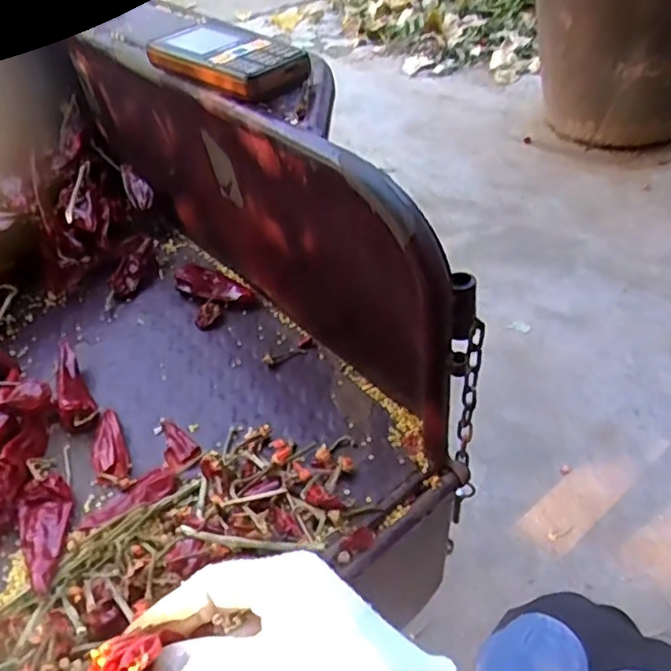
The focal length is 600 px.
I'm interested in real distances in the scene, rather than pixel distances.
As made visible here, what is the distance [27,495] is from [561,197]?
127.9 centimetres

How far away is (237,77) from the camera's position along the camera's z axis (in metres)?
0.40

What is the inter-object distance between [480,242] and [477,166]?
0.30m

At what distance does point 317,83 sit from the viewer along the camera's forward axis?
0.44 metres

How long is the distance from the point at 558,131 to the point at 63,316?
1330 mm

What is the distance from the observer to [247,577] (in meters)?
0.29

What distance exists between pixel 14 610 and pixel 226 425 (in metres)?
0.20

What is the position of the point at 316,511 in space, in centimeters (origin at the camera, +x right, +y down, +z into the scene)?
(-1.3, 12.7, 43.6)

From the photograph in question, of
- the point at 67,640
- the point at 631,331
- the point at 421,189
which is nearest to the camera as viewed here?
the point at 67,640

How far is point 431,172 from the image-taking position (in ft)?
5.01

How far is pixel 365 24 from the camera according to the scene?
2048mm

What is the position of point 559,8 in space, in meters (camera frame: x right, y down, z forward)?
(0.480, -0.701, 1.295)

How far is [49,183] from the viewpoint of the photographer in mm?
723

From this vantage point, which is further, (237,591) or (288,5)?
(288,5)

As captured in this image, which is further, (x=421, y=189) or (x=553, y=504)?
(x=421, y=189)

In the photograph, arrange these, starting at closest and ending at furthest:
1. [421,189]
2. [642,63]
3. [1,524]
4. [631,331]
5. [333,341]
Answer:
[1,524] < [333,341] < [631,331] < [642,63] < [421,189]

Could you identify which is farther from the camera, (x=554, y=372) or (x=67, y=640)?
(x=554, y=372)

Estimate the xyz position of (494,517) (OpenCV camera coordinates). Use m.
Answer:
(0.232, 0.264, 0.881)

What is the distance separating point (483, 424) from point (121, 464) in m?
0.67

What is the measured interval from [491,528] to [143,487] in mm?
575

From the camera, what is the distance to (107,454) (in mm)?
493

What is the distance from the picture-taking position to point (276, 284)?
22.64 inches

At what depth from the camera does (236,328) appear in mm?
589
